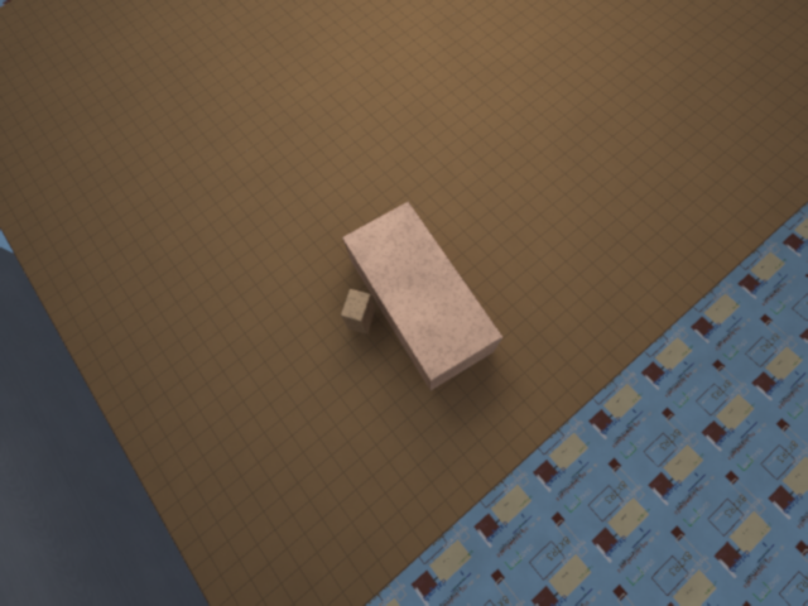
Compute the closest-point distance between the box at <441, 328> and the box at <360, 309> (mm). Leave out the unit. 5
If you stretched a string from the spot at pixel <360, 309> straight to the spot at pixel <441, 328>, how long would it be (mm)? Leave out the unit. 89
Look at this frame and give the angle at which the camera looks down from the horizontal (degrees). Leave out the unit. 71
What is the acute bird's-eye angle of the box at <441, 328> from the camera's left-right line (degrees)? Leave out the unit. 59
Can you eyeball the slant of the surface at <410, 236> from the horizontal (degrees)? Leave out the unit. 0
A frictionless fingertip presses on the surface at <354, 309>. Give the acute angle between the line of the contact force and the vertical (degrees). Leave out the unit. 0
